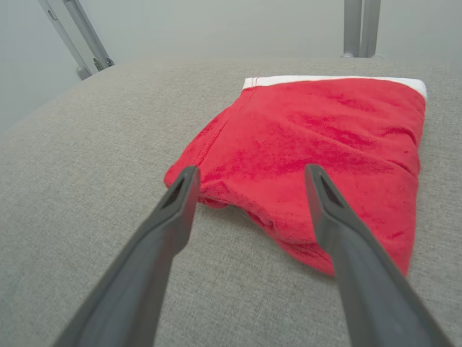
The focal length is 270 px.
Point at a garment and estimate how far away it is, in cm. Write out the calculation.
Pixel: (335, 122)
Edge pixels: (178, 160), (417, 180)
Size in pixels = sqrt((417 - 178)^2 + (180 - 160)^2) = 240 px
True size: about 16.0 cm
Distance from the camera = focal length * true size / size in pixels = 270 * 16.0 / 240 = 18.0 cm
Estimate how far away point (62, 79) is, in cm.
106.2
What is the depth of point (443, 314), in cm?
13.4
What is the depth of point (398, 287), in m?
0.060
